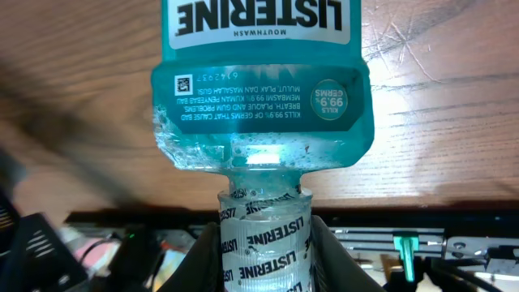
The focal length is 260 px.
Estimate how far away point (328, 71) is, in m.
0.067
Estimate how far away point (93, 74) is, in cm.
22.7
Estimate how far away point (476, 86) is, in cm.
16.1
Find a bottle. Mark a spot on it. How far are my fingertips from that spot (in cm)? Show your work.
Where the fingertips would meet: at (256, 241), depth ≈ 9.5 cm
Bottle: at (263, 110), depth ≈ 6.6 cm
Ahead = object depth - fingertip depth = 6.6 - 9.5 = -2.9 cm
Right of the fingertips ≈ 0.2 cm
Down from the fingertips ≈ -4.3 cm
Total distance = √(ahead² + right² + down²) = √((-2.9)² + 0.2² + (-4.3)²) = 5.2 cm
